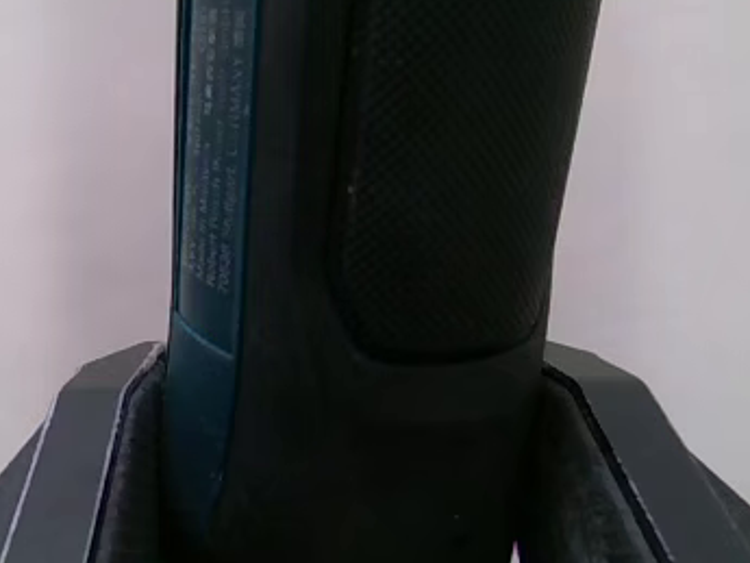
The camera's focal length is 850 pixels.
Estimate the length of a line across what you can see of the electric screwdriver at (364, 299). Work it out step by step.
Physical span: about 3.2 cm
Edges: (174, 292), (545, 306)
Span in pixels = sqrt((545 - 174)^2 + (306 - 292)^2) = 371 px
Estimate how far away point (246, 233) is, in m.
0.067
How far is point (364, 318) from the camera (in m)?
0.067
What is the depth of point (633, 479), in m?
0.067
